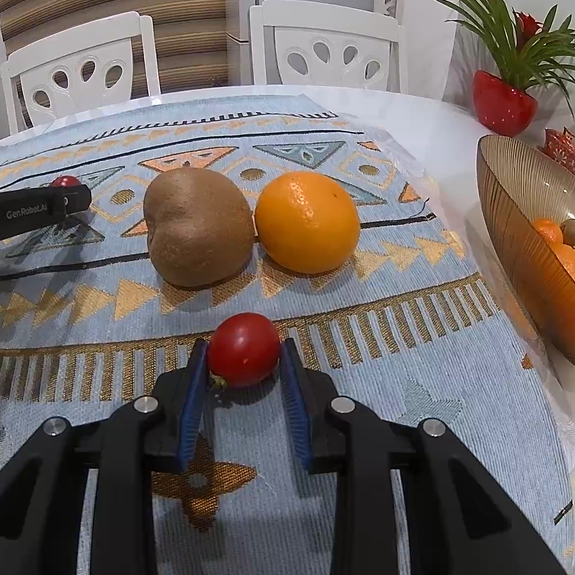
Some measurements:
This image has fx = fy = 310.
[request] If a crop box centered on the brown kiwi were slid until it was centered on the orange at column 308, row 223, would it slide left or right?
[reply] right
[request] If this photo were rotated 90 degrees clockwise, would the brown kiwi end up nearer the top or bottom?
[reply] top
